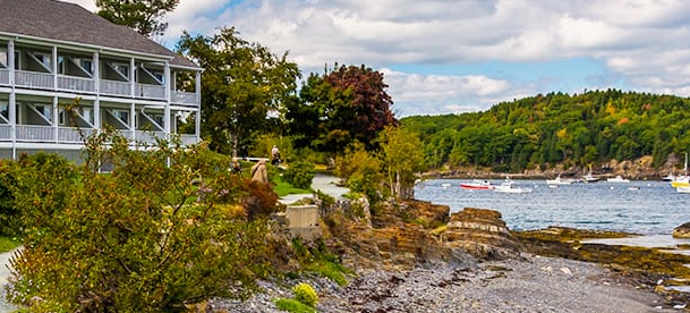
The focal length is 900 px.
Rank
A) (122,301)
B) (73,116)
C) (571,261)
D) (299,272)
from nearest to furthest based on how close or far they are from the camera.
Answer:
(122,301), (73,116), (299,272), (571,261)

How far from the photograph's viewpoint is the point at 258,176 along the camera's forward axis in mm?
33042

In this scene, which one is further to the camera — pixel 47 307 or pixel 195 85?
pixel 195 85

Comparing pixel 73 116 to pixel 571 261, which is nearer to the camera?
pixel 73 116

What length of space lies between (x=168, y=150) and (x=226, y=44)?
181 feet

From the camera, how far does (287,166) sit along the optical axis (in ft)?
191

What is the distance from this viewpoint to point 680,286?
126ft

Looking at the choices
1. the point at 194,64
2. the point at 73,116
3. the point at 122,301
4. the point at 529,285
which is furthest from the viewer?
the point at 194,64

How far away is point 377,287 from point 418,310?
11.0ft

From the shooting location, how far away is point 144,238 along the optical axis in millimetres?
10426

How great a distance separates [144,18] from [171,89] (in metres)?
18.0

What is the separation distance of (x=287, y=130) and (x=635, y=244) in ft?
86.7

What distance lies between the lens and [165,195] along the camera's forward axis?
10.8 m

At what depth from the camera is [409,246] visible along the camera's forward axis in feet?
122

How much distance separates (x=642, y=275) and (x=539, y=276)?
679 centimetres

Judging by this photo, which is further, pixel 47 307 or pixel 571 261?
pixel 571 261

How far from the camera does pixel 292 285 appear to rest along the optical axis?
25.6 m

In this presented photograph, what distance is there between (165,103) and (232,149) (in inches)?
330

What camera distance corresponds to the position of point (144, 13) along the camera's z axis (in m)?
71.9

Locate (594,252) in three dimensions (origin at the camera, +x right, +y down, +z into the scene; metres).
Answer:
(13.82, 5.35, 50.87)

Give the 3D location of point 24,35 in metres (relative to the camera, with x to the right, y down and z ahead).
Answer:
(-16.20, -6.08, 45.18)

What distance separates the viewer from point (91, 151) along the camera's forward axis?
11.0 meters

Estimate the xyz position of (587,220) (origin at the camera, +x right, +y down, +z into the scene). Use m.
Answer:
(20.92, 5.59, 79.27)
